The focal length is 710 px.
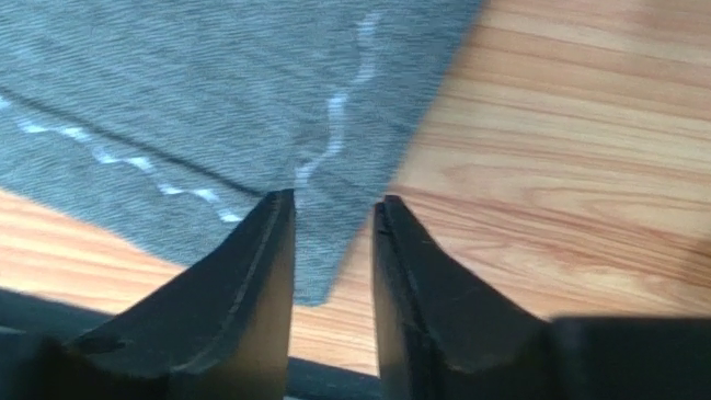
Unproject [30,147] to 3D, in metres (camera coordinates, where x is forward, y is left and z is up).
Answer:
(0.195, 0.092, 0.015)

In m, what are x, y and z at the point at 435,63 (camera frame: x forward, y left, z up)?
(0.167, -0.019, 0.033)

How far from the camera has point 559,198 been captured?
0.18 metres

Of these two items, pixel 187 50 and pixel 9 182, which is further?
pixel 9 182

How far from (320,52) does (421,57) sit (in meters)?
0.02

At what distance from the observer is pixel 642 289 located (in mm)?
195

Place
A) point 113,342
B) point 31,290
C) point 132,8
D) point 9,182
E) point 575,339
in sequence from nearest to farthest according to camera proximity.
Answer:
1. point 575,339
2. point 113,342
3. point 132,8
4. point 9,182
5. point 31,290

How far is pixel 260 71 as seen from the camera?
174 mm

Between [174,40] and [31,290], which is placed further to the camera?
[31,290]

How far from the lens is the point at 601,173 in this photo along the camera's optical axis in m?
0.18

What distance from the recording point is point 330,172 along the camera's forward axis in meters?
0.19

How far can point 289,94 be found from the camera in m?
0.18

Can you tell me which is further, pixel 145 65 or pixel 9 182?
pixel 9 182

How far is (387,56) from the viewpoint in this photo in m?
0.17

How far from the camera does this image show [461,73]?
0.17 m

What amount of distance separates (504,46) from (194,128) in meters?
0.08

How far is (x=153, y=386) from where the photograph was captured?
45 millimetres

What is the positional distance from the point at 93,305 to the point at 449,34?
0.464 feet

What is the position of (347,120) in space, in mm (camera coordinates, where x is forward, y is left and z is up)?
(177, 2, 20)

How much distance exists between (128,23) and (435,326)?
12.5 centimetres

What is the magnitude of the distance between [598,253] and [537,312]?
25 mm

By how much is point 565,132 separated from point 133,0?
0.11m

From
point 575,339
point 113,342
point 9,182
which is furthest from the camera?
point 9,182
